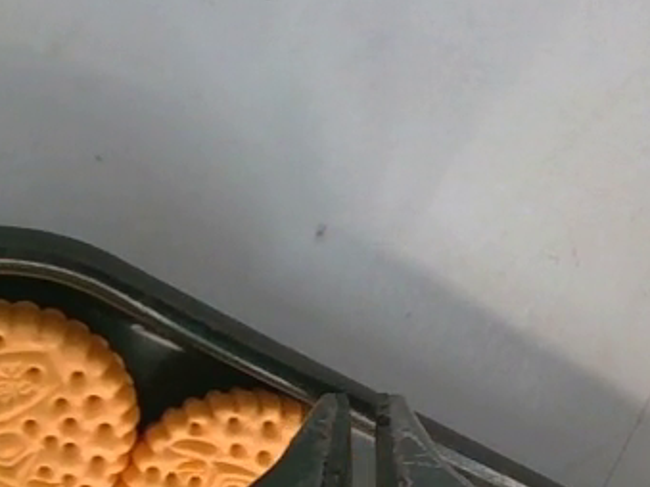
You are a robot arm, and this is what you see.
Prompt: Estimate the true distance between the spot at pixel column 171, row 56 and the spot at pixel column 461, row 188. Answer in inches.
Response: The distance is about 2.3 inches.

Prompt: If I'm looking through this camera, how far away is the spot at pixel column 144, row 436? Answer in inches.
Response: It's about 6.0 inches away.

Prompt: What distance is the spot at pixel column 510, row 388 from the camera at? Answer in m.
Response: It's 0.182 metres away.

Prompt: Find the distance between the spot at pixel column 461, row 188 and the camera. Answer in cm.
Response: 16.2 centimetres or so.

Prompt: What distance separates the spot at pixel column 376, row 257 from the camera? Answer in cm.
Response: The spot at pixel column 376, row 257 sits about 16.3 centimetres away.

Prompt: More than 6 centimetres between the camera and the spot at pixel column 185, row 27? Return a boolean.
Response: True

